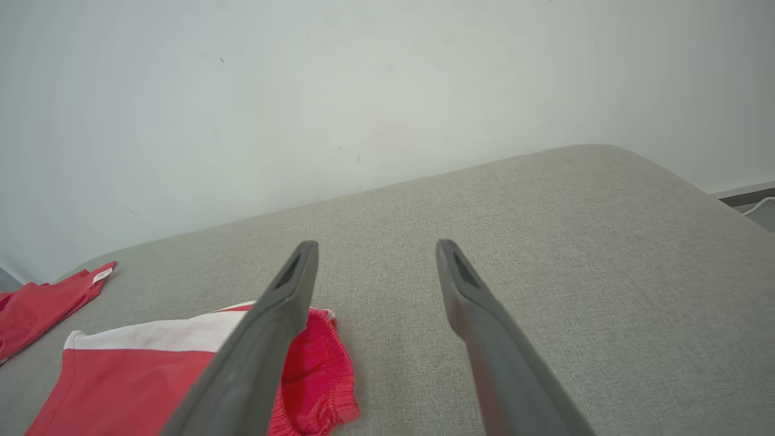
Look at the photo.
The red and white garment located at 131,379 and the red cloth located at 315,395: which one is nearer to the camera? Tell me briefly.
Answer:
the red cloth
